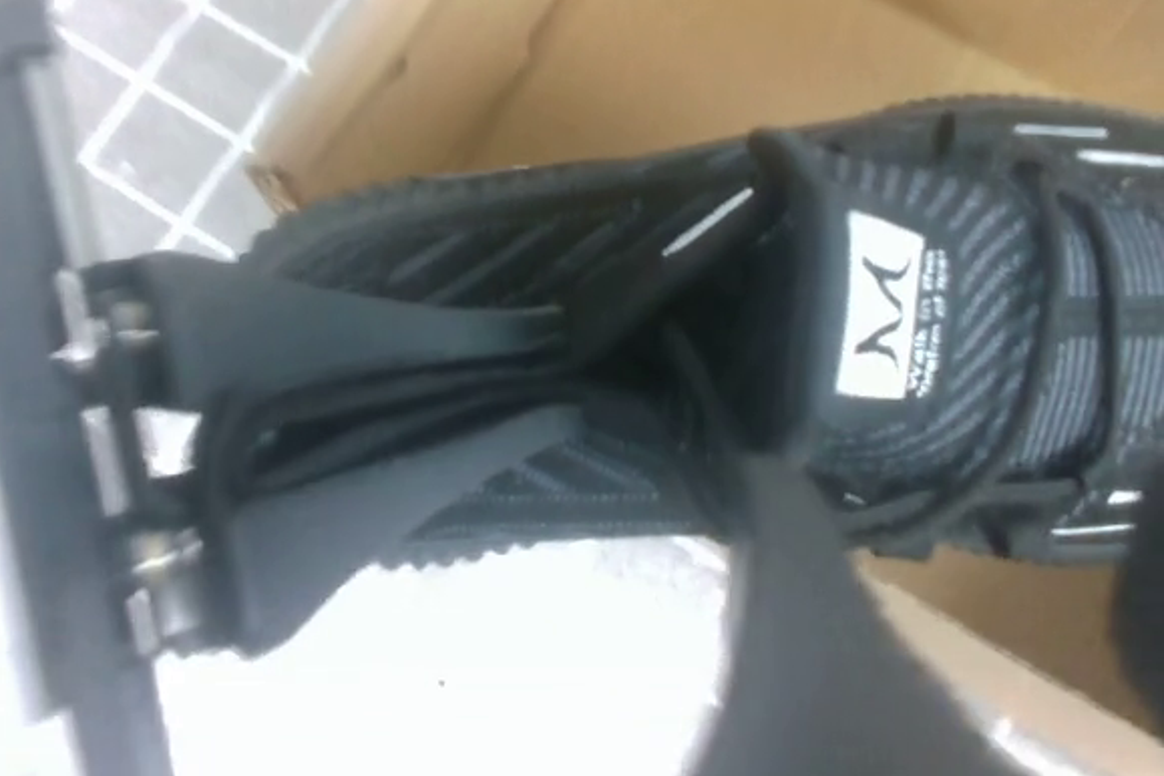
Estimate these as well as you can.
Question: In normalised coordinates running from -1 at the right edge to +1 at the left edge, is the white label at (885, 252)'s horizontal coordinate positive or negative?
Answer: negative

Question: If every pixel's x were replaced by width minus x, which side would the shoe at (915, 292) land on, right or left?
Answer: left

